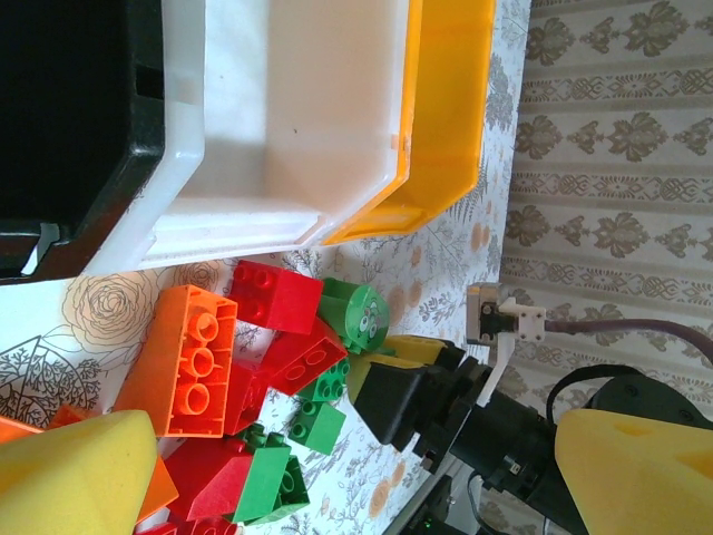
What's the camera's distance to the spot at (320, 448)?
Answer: 30.8 cm.
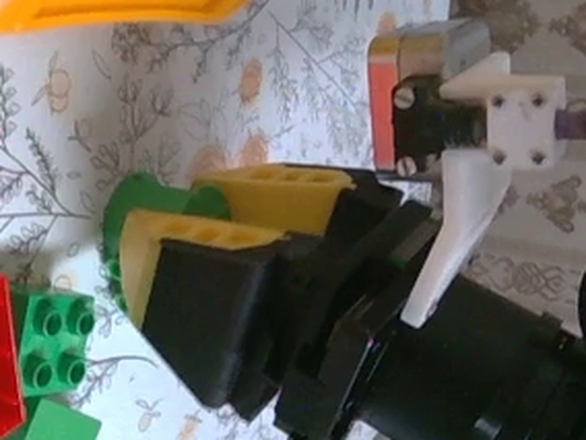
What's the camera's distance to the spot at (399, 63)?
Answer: 21.8 cm.
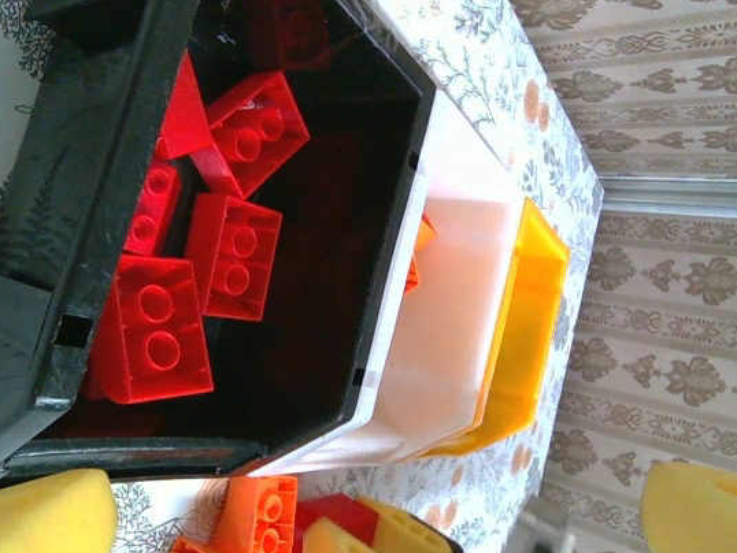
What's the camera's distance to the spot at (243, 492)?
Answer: 25.6 cm.
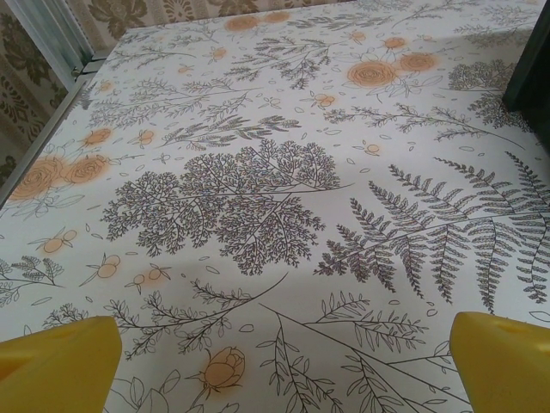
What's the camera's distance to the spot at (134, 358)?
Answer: 15.9 cm.
